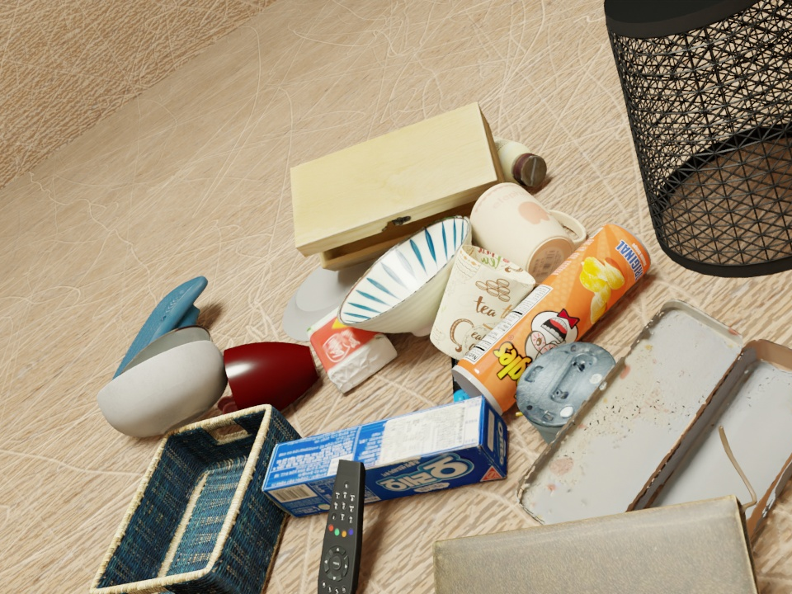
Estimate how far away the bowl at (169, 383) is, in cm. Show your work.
Opposite edges: (105, 419), (222, 357)
Real size ~ 14.3 cm
Size in pixels = sqrt((222 - 105)**2 + (419 - 357)**2) = 132 px
Focal length ~ 760 px
Distance = focal length * real size / size in pixels = 760 * 14.3 / 132 = 82.3 cm
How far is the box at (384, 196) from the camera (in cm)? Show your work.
Opposite edges: (293, 226), (497, 152)
Real size ~ 26.0 cm
Size in pixels = sqrt((497 - 293)**2 + (226 - 152)**2) = 217 px
Distance = focal length * real size / size in pixels = 760 * 26.0 / 217 = 91.1 cm
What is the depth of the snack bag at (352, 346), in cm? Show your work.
Opposite edges: (327, 314), (371, 376)
Real size ~ 8.6 cm
Size in pixels = sqrt((371 - 327)**2 + (376 - 314)**2) = 76 px
Distance = focal length * real size / size in pixels = 760 * 8.6 / 76 = 86.0 cm
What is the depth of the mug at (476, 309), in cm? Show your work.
Opposite edges: (503, 257), (440, 351)
Real size ~ 11.4 cm
Size in pixels = sqrt((503 - 440)**2 + (351 - 257)**2) = 113 px
Distance = focal length * real size / size in pixels = 760 * 11.4 / 113 = 76.7 cm
